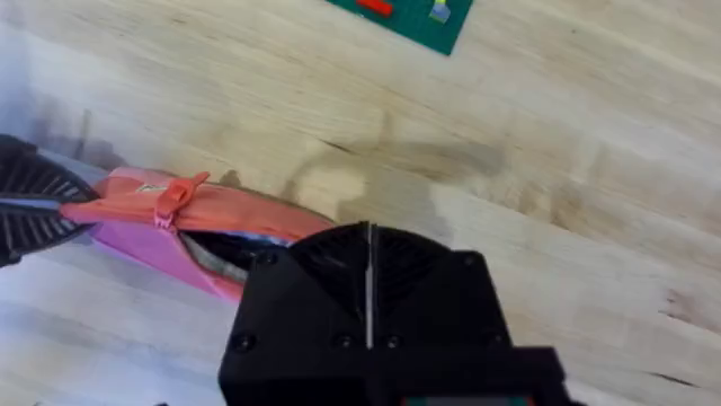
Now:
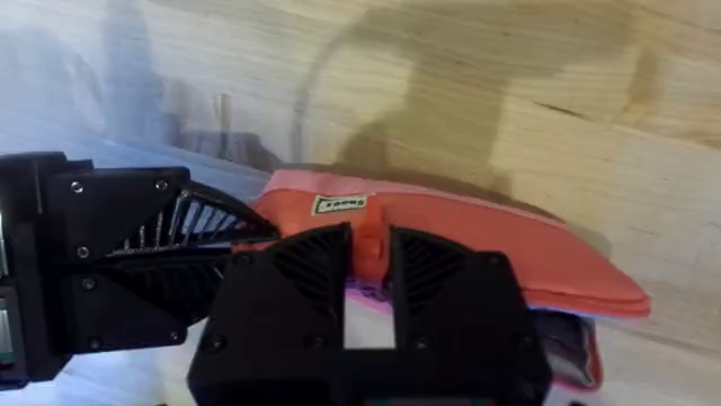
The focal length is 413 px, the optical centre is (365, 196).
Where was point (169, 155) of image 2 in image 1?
hidden
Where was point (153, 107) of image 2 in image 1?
[24, 113]
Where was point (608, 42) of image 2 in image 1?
[364, 105]
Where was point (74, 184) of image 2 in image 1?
out of view
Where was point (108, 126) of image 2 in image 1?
out of view
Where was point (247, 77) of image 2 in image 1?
[108, 99]
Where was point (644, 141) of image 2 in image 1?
[390, 172]
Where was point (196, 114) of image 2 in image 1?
[60, 122]
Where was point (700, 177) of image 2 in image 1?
[427, 200]
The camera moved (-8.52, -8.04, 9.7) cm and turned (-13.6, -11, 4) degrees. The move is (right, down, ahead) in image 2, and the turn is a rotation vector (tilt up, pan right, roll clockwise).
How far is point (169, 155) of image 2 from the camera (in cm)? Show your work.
In image 1: hidden, so can't triangulate
Depth ≈ 29.6 cm
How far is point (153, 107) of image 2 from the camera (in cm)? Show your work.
In image 1: (24, 113)
Lens distortion: small
Without the rotation = (24, 113) rotated by (13.6, 11, -4) degrees = (116, 43)
Parallax in y = 43 − 107 = -64 px
Pixels from centre = 43 − 196 = -153 px
Depth = (focal length × move down − pixels from centre × move ahead) / parallax = (413 × (-8.04) − (-153) × 9.7) / (-64) = (-3320.52 − (-1484.1)) / (-64) = -1836.42 / (-64) = 28.7 cm
